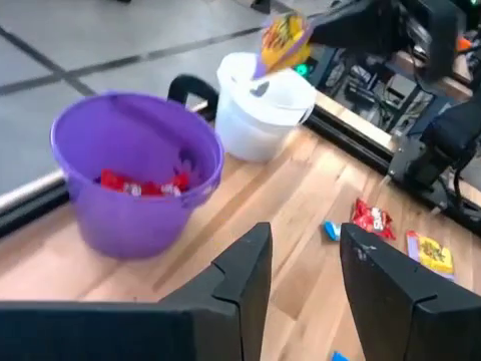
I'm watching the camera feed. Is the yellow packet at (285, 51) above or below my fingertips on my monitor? above
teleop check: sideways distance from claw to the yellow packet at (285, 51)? left: 0.6 cm
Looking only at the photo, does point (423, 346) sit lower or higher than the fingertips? lower
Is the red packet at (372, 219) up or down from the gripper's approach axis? down
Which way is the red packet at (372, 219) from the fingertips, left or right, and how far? right: 13.0 cm
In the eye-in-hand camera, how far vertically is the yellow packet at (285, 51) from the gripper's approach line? up: 6.7 cm
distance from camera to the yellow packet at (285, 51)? 27.9 cm
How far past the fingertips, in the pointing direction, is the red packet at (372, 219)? 35.4 cm
